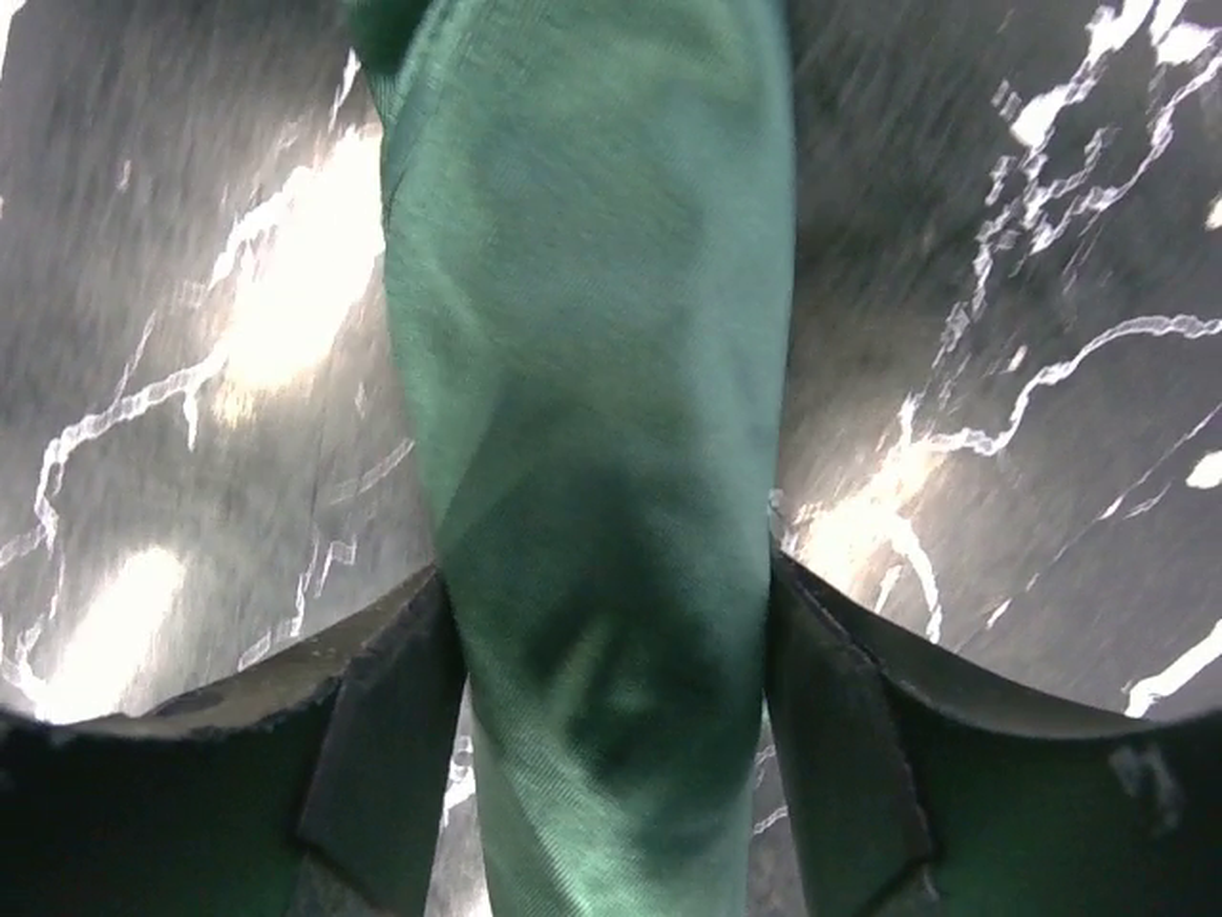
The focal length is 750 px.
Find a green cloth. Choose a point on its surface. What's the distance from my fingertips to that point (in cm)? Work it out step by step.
Where the fingertips would meet: at (609, 564), depth ≈ 14.9 cm
Green cloth: at (587, 161), depth ≈ 10.4 cm
Ahead = object depth - fingertip depth = 10.4 - 14.9 = -4.5 cm
Right of the fingertips ≈ -0.3 cm
Down from the fingertips ≈ -6.2 cm
Total distance = sqrt(ahead^2 + right^2 + down^2) = sqrt((-4.5)^2 + (-0.3)^2 + (-6.2)^2) = 7.7 cm
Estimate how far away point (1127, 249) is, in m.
0.129
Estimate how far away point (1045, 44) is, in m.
0.118
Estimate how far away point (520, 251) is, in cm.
10.7
